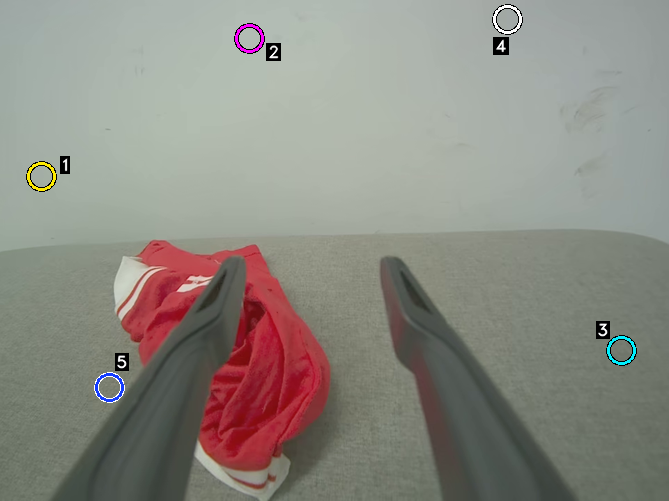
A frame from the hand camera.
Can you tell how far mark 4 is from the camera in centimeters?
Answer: approx. 49.3cm
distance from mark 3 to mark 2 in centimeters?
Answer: approx. 60.9cm
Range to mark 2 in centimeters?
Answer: approx. 53.2cm
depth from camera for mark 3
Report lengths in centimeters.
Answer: approx. 25.8cm
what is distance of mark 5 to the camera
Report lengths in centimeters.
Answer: approx. 25.0cm
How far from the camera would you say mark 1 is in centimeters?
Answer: approx. 68.7cm
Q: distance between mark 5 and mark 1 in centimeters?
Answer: approx. 69.7cm
